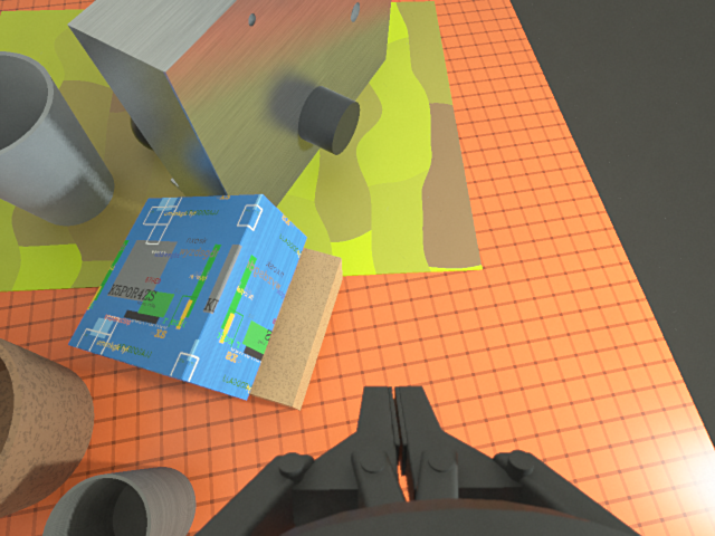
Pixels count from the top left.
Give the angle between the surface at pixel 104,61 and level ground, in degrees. 90
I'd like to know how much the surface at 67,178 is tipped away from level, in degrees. 82
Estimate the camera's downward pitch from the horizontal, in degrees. 68
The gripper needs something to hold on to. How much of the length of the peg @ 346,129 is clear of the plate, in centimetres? 2.7
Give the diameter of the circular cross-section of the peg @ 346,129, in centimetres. 3.8
